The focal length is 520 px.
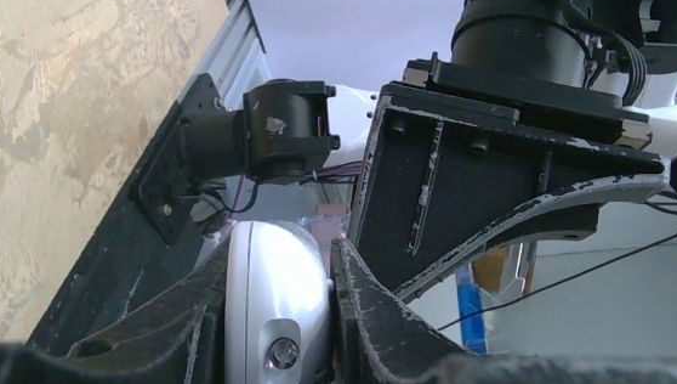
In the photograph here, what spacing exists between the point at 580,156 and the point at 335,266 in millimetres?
109

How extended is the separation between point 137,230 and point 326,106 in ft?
0.619

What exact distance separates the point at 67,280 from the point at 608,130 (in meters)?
0.327

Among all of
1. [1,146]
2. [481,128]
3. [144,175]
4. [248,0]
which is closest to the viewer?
[481,128]

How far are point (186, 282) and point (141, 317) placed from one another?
0.062ft

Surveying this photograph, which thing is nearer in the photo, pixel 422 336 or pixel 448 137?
pixel 422 336

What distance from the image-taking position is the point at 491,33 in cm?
21.3

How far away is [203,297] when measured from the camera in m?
0.097

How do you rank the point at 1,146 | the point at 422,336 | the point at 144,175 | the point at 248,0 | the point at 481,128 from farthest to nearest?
the point at 248,0
the point at 144,175
the point at 1,146
the point at 481,128
the point at 422,336

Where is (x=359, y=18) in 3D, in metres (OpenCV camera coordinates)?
(0.029, -0.240, 0.709)

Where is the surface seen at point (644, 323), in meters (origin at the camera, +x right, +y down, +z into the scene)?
(1.506, 0.643, 2.643)

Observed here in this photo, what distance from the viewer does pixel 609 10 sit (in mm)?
239

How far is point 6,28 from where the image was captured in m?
0.308

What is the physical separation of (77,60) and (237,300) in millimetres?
346

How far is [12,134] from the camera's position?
30.6cm

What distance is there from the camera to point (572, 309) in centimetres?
277.3

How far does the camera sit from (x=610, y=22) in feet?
0.788

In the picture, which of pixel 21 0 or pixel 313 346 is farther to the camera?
pixel 21 0

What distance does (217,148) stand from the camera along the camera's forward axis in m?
0.472

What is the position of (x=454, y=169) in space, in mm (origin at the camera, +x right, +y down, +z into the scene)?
(42, -9, 194)

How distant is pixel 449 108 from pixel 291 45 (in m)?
0.601

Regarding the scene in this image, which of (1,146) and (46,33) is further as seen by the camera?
(46,33)

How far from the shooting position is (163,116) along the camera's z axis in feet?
1.564
